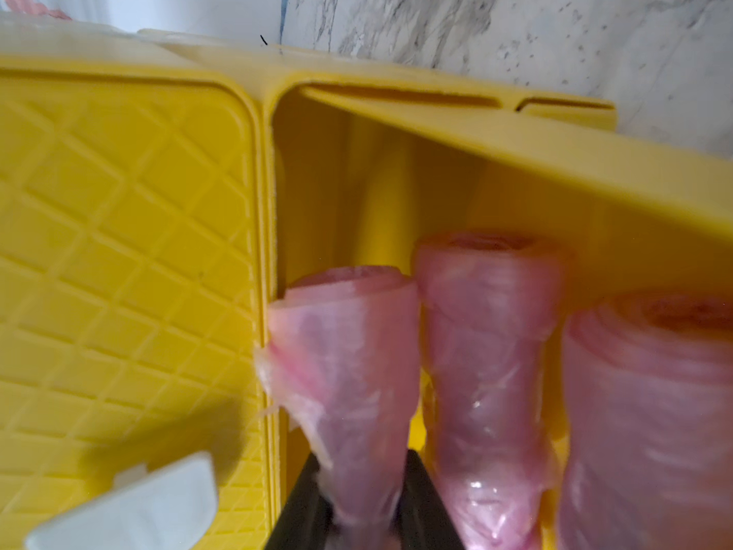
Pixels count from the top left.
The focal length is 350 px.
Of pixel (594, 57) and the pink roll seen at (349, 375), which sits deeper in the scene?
Pixel (594, 57)
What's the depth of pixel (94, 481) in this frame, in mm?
75 mm
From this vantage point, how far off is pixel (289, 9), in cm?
34.1 cm
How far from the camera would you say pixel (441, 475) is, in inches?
3.9 in
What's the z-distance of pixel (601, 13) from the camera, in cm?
14.4 cm
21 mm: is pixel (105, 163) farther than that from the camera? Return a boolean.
True
